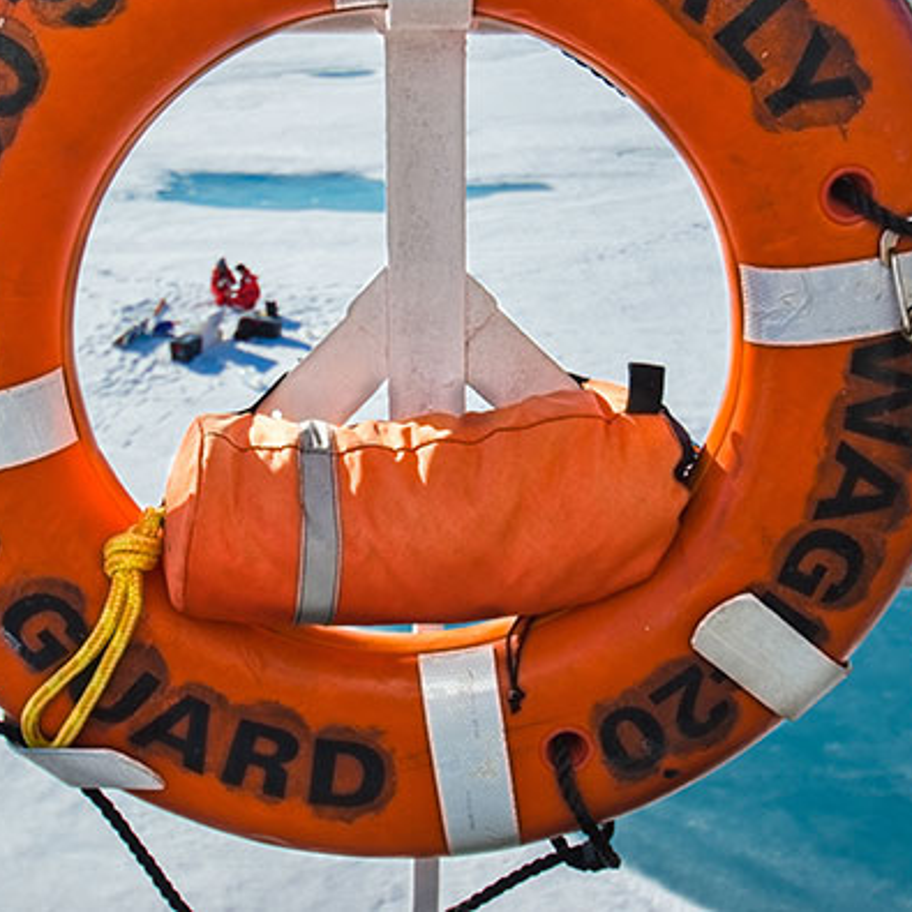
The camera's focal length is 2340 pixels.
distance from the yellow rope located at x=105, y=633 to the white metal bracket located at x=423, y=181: 1.2 feet
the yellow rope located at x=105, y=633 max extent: 0.6 feet
